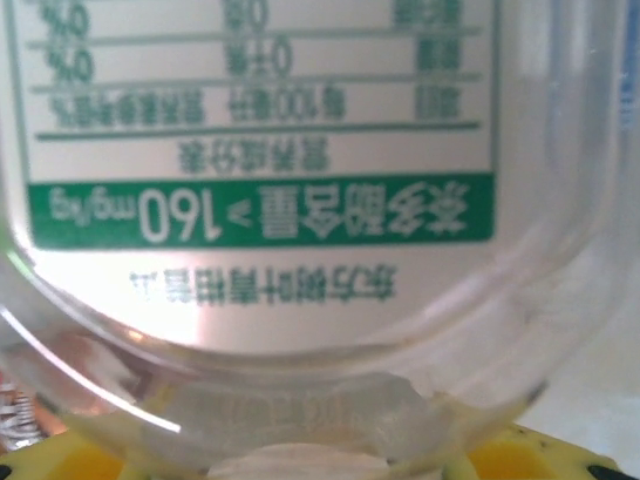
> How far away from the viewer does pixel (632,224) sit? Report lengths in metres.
~0.187 m.
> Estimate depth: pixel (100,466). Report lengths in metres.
~0.064 m.
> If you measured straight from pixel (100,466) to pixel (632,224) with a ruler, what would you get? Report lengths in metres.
~0.202 m.
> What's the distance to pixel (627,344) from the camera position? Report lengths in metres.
~0.181 m.
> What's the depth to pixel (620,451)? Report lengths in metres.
~0.177 m.
